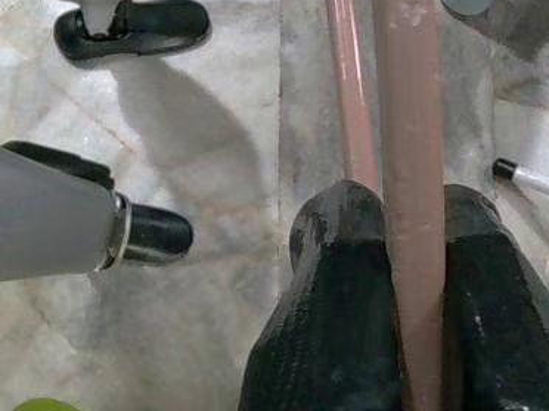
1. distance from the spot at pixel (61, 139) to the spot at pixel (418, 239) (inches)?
30.6 in
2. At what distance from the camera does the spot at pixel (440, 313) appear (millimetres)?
66 mm
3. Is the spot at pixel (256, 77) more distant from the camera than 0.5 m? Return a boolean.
True
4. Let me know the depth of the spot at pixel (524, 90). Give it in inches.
32.4 in
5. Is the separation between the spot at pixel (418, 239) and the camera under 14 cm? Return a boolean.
True
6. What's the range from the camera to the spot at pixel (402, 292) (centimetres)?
6.6 cm
